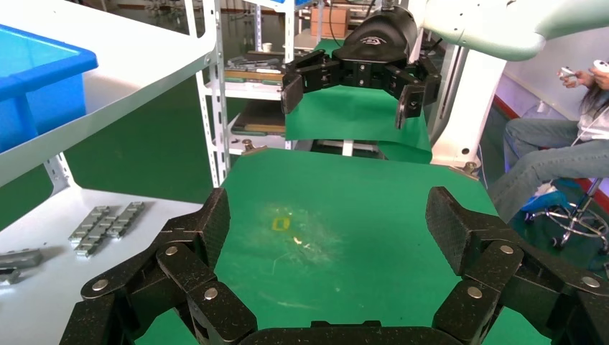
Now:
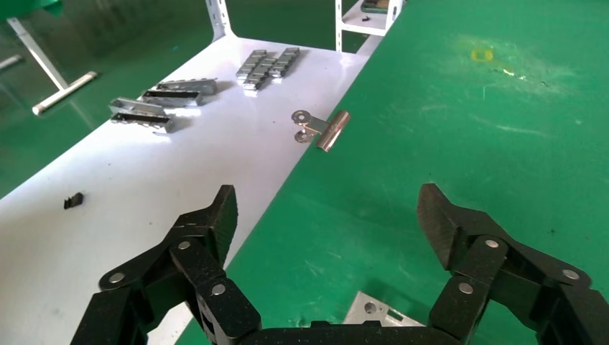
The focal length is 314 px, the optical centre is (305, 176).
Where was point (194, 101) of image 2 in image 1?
[6, 280]
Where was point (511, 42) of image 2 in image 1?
[305, 209]
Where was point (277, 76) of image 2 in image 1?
[116, 236]
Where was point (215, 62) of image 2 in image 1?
[48, 223]
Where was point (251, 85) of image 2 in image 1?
[83, 252]
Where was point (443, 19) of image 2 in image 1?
[258, 185]
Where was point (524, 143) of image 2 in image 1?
[295, 319]
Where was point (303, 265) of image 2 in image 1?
out of view
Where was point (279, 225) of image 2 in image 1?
out of view
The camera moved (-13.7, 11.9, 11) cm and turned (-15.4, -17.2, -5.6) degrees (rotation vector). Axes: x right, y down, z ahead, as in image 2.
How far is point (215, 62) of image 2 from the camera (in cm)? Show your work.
In image 1: (48, 223)
Lens distortion: small
Corrected for the turn = (48, 223) rotated by (15.4, 17.2, 5.6) degrees = (178, 120)
Shift in y = 120 − 62 = 58 px
Pixels from centre = 120 − 176 = -56 px
Depth = (focal length × move down − pixels from centre × move ahead) ÷ shift = (314 × 11.9 − (-56) × 11) ÷ 58 = (3736.6 − (-616)) ÷ 58 = 4352.6 ÷ 58 = 75.0 cm
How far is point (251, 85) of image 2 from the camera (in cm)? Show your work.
In image 1: (83, 252)
Lens distortion: small
Corrected for the turn = (83, 252) rotated by (15.4, 17.2, 5.6) degrees = (204, 147)
Shift in y = 147 − 85 = 62 px
Pixels from centre = 147 − 176 = -29 px
Depth = (focal length × move down − pixels from centre × move ahead) ÷ shift = (314 × 11.9 − (-29) × 11) ÷ 62 = (3736.6 − (-319)) ÷ 62 = 4055.6 ÷ 62 = 65.4 cm
